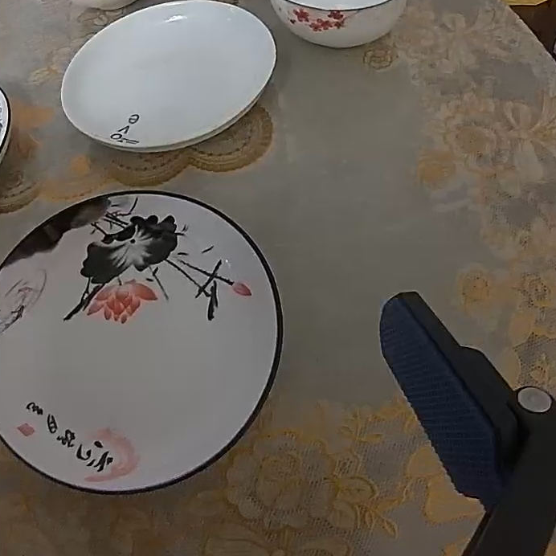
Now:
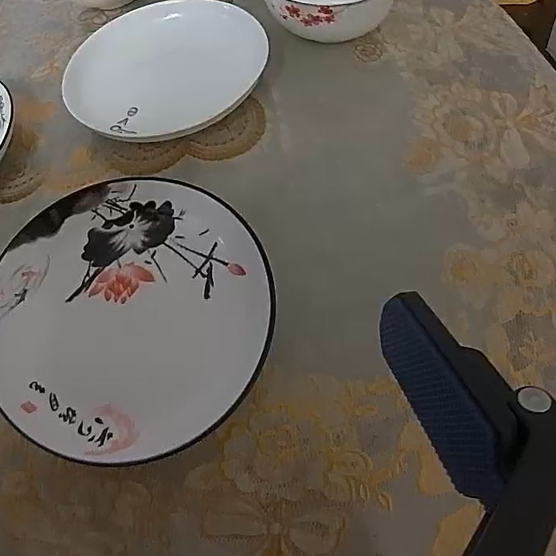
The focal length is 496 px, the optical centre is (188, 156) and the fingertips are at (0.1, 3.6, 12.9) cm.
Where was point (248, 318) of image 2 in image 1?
[254, 342]
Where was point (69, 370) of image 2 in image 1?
[68, 392]
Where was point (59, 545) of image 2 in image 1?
out of view
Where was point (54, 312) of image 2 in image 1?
[51, 331]
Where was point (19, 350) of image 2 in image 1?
[16, 369]
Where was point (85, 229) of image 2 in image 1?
[84, 243]
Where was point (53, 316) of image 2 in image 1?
[50, 335]
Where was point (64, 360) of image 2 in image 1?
[63, 381]
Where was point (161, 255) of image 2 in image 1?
[163, 272]
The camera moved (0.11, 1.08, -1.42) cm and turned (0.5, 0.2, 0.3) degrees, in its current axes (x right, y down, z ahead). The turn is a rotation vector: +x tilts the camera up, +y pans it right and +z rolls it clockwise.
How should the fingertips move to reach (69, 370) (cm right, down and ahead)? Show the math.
Match in image 1: (68, 392)
Lens distortion: too large to triangulate
Estimated depth ~ 26.9 cm
Right of the camera ~ -7.1 cm
Down from the camera ~ 12.7 cm
Offset = (right, down, depth) - fingertips = (-7.1, 12.7, 26.9) - (0.1, 3.6, 12.9) = (-7.2, 9.1, 14.0) cm
Would the fingertips close on that exact spot? no
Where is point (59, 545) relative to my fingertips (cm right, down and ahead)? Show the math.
Match in image 1: out of view, so can't triangulate
Estimated depth ~ 20.6 cm
Right of the camera ~ -7.2 cm
Down from the camera ~ 21.7 cm
Offset = (right, down, depth) - fingertips = (-7.2, 21.7, 20.6) - (0.1, 3.6, 12.9) = (-7.3, 18.1, 7.7) cm
Would the fingertips close on that exact spot? no
